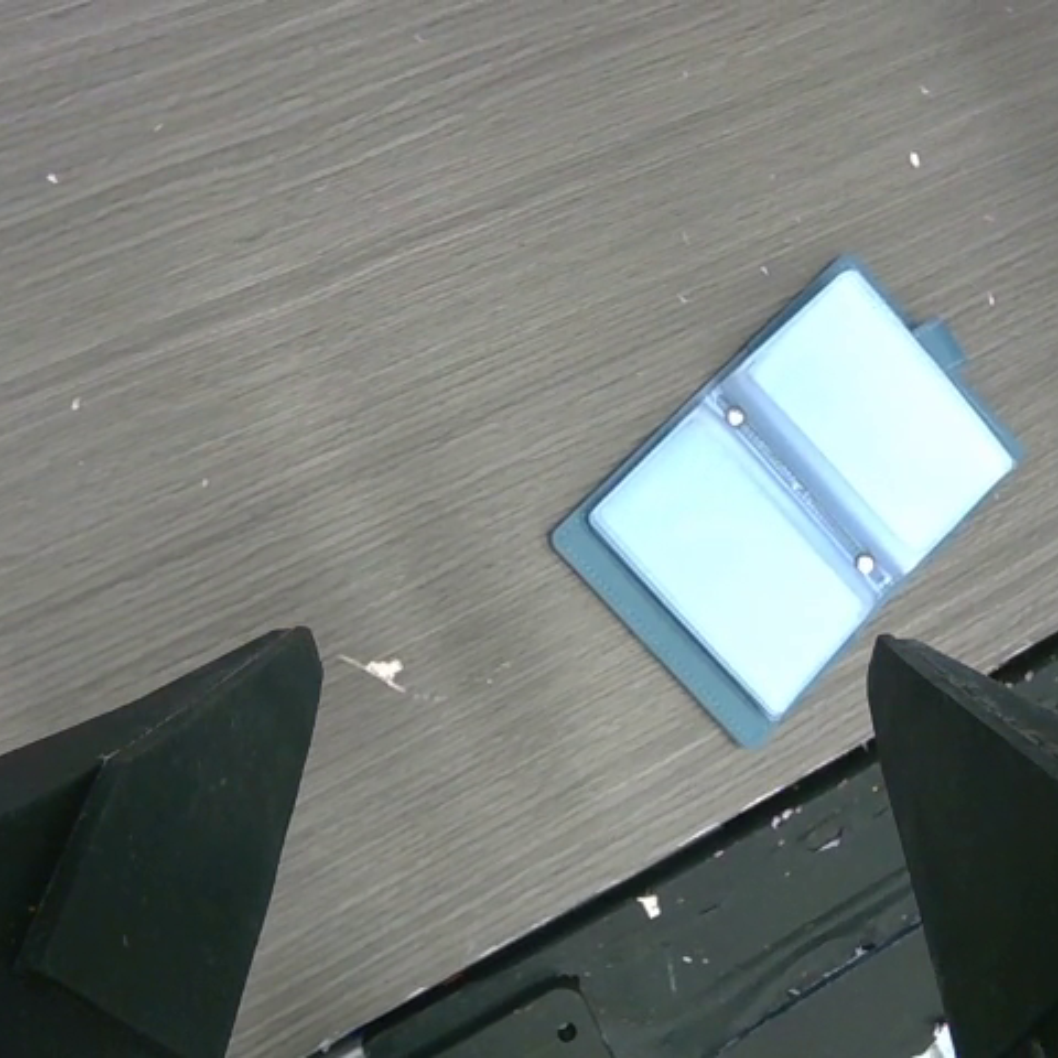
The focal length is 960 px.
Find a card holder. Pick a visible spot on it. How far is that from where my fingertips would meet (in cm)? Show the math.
Where the fingertips would meet: at (587, 649), depth ~ 14.9 cm
Card holder: at (832, 452), depth ~ 33.7 cm
Ahead = object depth - fingertip depth = 33.7 - 14.9 = 18.8 cm
Right of the fingertips ~ 8.2 cm
Down from the fingertips ~ -4.6 cm
Distance = sqrt(ahead**2 + right**2 + down**2) = sqrt(18.8**2 + 8.2**2 + (-4.6)**2) = 21.0 cm
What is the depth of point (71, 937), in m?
0.08
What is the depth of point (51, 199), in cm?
29.9
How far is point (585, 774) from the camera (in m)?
0.32
